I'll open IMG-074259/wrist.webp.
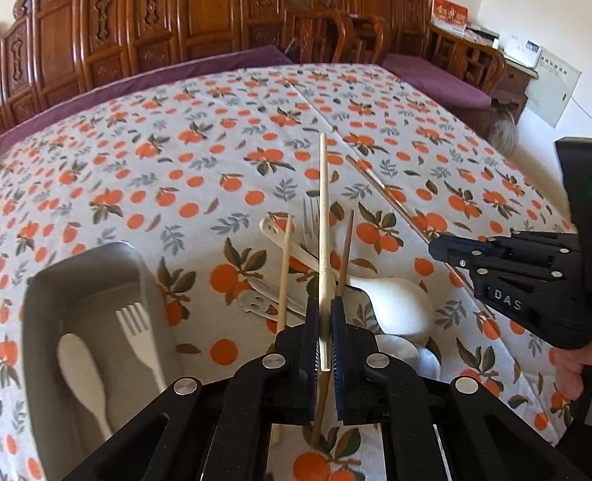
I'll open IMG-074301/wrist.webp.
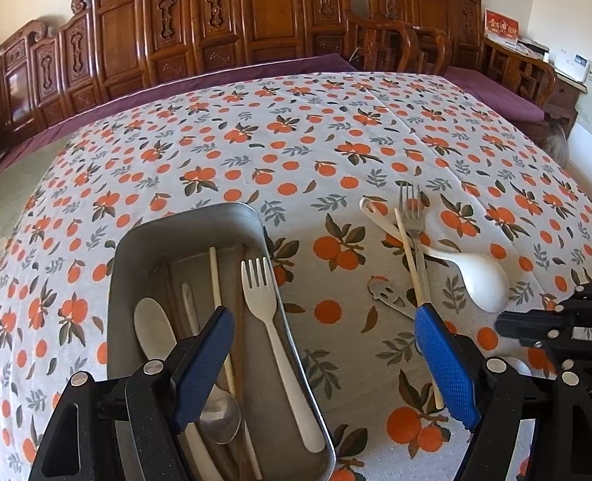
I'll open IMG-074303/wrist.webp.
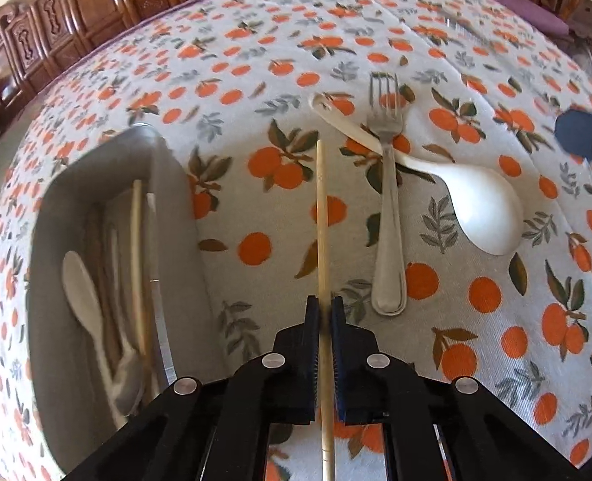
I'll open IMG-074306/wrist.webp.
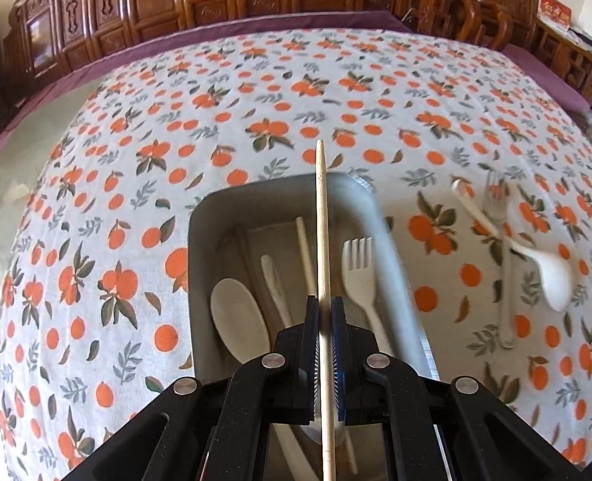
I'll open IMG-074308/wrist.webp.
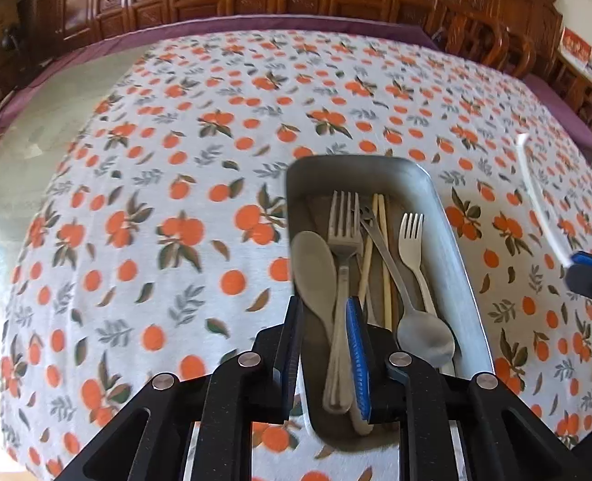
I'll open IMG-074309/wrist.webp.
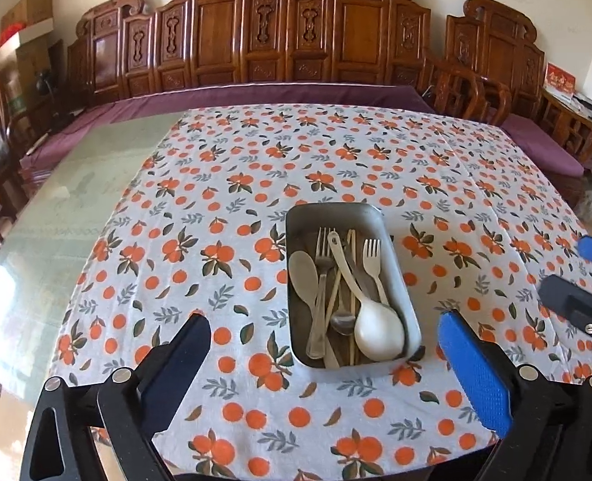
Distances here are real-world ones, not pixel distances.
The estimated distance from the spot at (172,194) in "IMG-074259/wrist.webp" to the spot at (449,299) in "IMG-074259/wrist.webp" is 304 mm.
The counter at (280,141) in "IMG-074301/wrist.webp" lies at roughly 382 mm from the camera.
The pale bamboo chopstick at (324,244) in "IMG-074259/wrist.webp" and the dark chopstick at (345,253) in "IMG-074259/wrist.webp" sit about 97 mm from each other.
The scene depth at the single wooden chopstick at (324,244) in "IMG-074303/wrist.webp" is 142 mm.
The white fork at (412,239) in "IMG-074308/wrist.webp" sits 235 mm from the camera.
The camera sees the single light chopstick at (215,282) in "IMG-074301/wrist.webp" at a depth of 231 mm.
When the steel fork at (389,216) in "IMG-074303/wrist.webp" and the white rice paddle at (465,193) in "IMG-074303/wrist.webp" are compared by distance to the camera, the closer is the white rice paddle.
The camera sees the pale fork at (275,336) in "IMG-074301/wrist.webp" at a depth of 199 mm.
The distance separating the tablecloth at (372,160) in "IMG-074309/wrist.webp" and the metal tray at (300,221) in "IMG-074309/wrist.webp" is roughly 248 mm.
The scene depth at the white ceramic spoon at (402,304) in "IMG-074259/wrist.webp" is 200 mm.
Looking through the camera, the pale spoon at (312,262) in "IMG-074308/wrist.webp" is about 212 mm away.
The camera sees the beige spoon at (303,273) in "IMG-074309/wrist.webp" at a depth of 334 mm.
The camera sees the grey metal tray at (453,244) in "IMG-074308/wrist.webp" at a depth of 185 mm.
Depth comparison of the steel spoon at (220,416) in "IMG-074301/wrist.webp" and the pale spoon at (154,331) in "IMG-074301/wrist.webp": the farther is the pale spoon.
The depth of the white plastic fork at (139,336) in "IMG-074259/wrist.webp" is 184 mm.
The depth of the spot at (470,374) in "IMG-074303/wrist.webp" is 119 mm.
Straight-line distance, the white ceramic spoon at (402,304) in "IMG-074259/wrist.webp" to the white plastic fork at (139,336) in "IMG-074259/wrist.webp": 202 mm.
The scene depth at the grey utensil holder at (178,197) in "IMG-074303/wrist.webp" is 162 mm.
